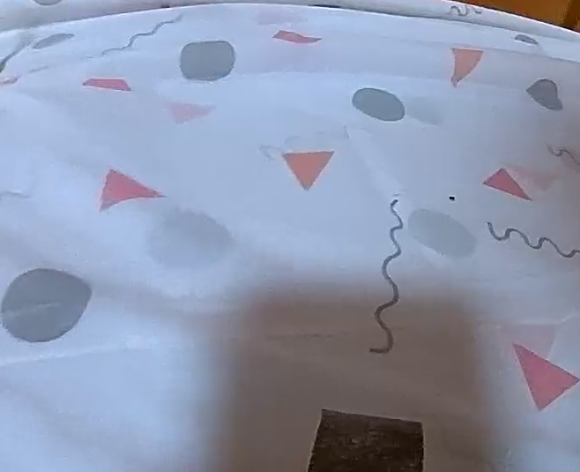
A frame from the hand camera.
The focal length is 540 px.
The distance from the camera to the spot at [495, 458] is 138mm.
The camera is separated from the spot at [33, 423] by 129mm.
The image puts the spot at [370, 397] at a depth of 151mm.
Of the spot at [539, 29] and the spot at [342, 432], the camera is farther from the spot at [539, 29].
As for the spot at [409, 395] and the spot at [82, 13], the farther away is the spot at [82, 13].
A straight line from the spot at [82, 13] to the spot at [539, 29] would be 406mm long.
